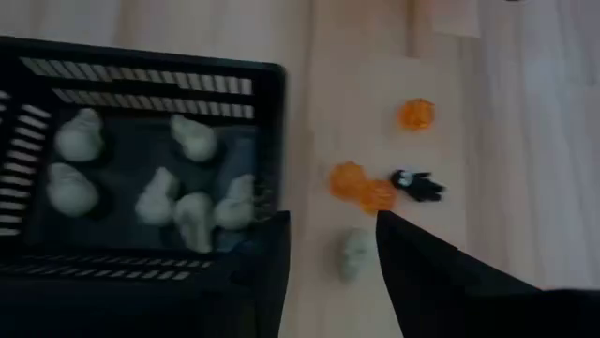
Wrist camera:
- If an object at the centre and the orange pumpkin at [417, 112] were listed from right to left, would the orange pumpkin at [417, 112] be listed after or before the centre object?
= before
- If the orange pumpkin at [417, 112] must leave the photo by the nearest side, which way does it travel, right or left?
= right
